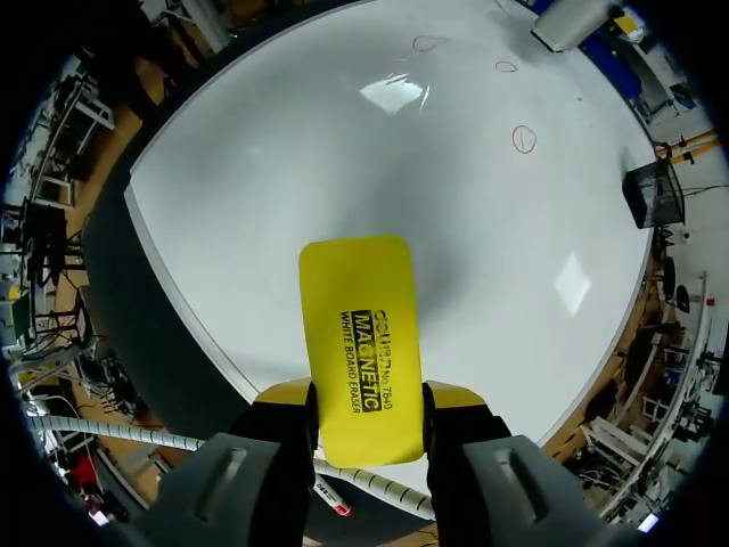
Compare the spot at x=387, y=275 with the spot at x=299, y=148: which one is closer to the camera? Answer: The spot at x=387, y=275.
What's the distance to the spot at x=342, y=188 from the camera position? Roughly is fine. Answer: 169 mm.
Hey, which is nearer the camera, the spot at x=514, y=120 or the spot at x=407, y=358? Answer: The spot at x=407, y=358.
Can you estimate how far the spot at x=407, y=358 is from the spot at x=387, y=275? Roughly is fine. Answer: 36 mm.
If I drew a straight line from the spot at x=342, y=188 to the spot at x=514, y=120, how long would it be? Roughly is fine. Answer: 192 mm.
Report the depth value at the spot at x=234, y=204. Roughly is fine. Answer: 168 mm.
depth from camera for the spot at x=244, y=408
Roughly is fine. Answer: 170 mm.
